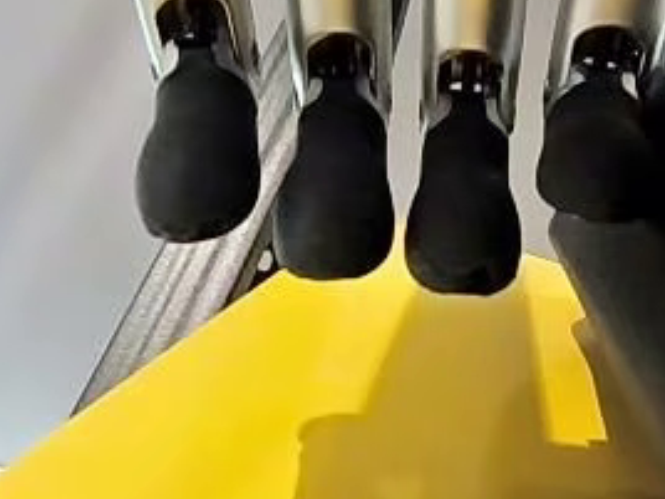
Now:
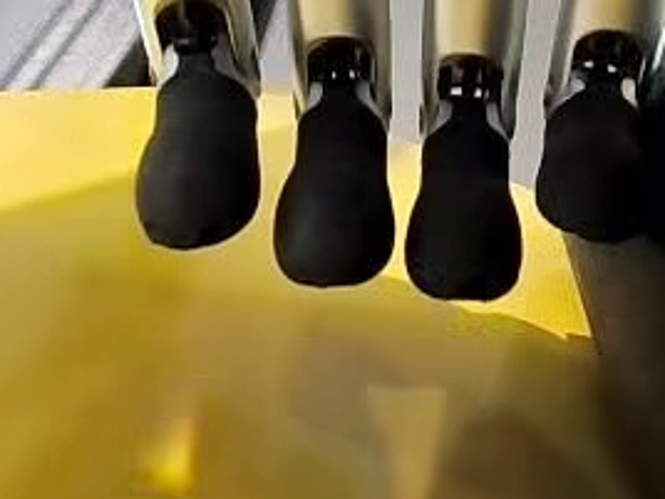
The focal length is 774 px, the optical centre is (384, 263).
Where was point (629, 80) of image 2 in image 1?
on the gripper
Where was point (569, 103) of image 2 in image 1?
on the gripper
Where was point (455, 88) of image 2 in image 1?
on the gripper
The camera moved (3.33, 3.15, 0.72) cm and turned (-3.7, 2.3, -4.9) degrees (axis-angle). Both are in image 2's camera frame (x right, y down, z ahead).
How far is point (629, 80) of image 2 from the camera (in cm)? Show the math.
Same point in image 1: it moves with the camera, so can't triangulate
Estimated depth ≈ 10.7 cm
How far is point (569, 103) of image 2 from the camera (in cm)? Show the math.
Same point in image 1: it moves with the camera, so can't triangulate
Estimated depth ≈ 10.8 cm
